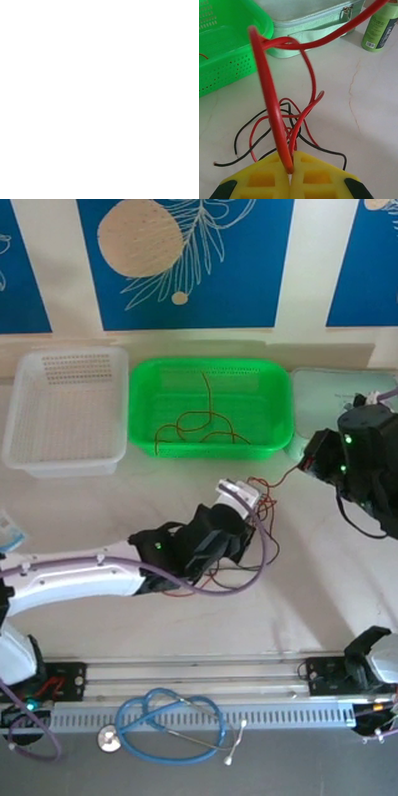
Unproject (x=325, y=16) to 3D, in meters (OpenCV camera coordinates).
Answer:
(0.053, -0.166, 0.345)

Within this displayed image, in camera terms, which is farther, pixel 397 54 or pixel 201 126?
pixel 397 54

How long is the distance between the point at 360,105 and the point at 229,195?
0.301 meters

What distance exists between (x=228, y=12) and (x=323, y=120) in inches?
13.87

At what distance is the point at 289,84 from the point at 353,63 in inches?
5.95

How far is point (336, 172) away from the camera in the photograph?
7.0 cm

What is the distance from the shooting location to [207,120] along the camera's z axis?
0.295m

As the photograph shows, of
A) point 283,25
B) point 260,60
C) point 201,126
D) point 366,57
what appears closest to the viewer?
point 260,60

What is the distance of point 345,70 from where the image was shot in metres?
0.370

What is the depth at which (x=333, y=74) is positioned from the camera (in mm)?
363

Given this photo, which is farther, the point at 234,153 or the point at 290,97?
the point at 290,97

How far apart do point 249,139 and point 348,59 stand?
0.269m

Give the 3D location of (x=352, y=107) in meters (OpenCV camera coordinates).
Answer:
(0.098, 0.014, 0.319)

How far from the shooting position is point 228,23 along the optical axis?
0.433 meters

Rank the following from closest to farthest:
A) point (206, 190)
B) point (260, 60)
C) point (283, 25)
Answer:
point (260, 60) < point (206, 190) < point (283, 25)

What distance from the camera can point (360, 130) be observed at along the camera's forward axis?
29.4 centimetres

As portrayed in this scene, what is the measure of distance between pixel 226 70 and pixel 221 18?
0.222 metres

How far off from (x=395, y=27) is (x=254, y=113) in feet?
1.397

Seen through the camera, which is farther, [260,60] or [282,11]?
[282,11]

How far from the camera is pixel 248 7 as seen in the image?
34.1 centimetres

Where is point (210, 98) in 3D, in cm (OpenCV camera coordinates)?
(-17.0, -0.1, 32.0)

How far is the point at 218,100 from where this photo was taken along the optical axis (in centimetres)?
32.0

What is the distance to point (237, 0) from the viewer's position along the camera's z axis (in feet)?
1.209
